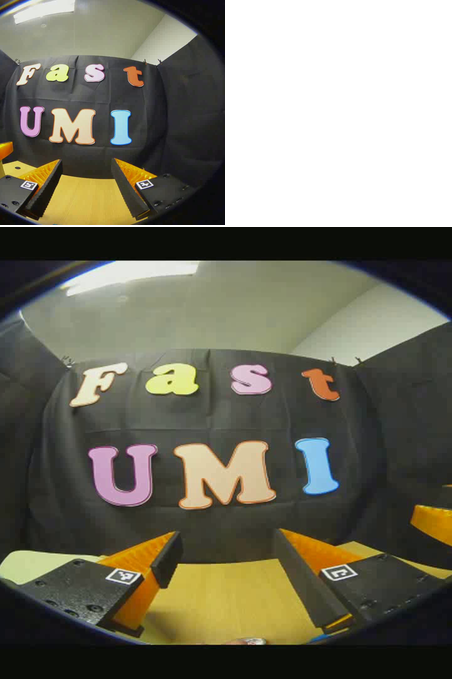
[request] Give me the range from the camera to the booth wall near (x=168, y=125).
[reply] 74.0 cm
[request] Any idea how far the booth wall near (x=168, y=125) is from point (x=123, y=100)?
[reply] 43.2 cm
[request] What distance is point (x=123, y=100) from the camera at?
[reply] 80.3 cm
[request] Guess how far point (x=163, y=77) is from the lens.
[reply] 84.4 cm
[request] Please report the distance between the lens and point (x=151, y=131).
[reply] 72.8 cm
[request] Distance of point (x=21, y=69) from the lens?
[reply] 85.0 cm
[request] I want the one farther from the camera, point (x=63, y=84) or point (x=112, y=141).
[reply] Point (x=63, y=84)
